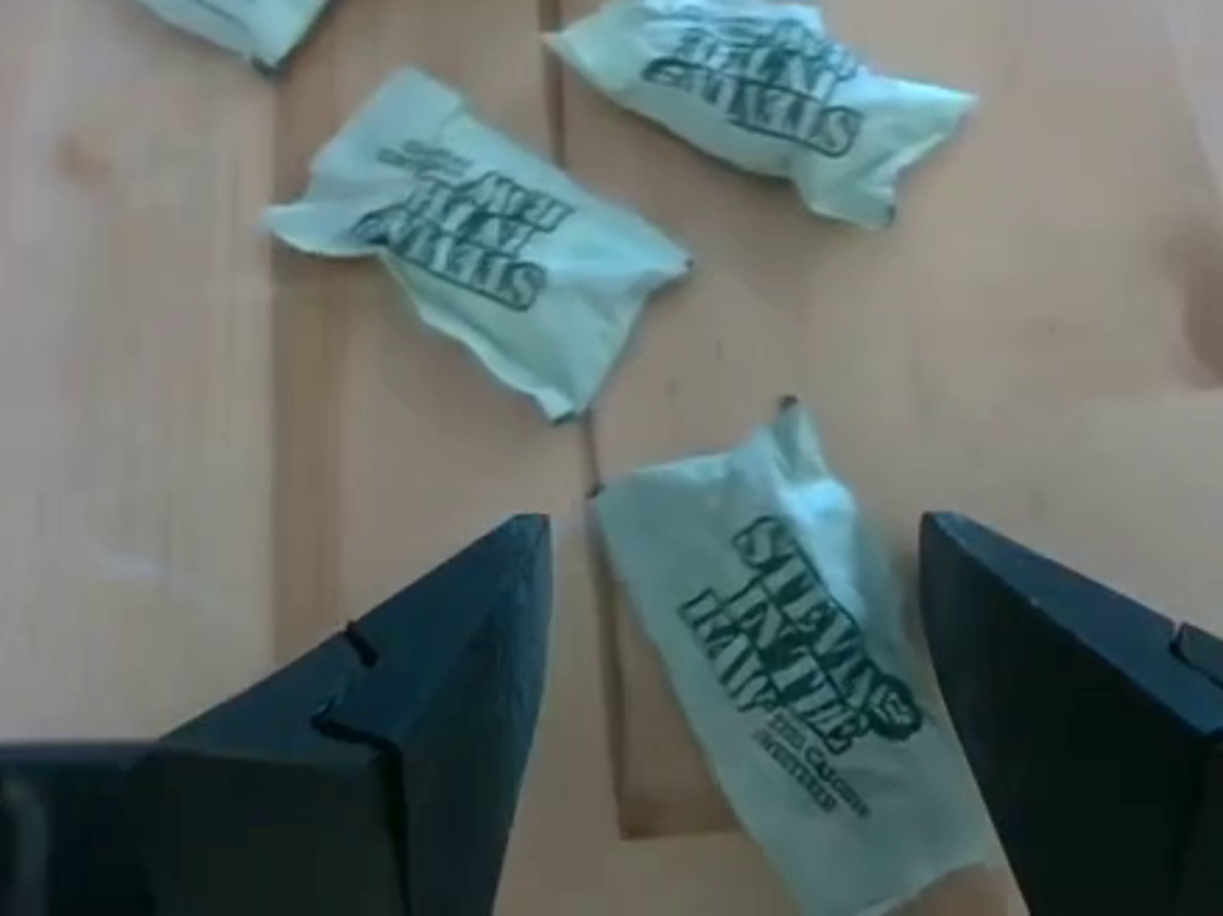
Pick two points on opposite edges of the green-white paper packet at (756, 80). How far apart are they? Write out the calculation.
Real size: about 2.5 cm
Endpoints: (717, 154), (800, 2)
Apparent size = sqrt((800 - 717)^2 + (154 - 2)^2) = 173 px
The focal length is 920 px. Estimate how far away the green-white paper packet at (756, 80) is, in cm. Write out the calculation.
Depth = focal length * real size / apparent size = 920 * 2.5 / 173 = 13.3 cm
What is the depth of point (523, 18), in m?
0.14
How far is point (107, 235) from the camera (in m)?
0.14
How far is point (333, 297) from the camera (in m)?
0.13
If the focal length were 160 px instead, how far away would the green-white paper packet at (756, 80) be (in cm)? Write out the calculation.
Depth = focal length * real size / apparent size = 160 * 2.5 / 173 = 2.3 cm
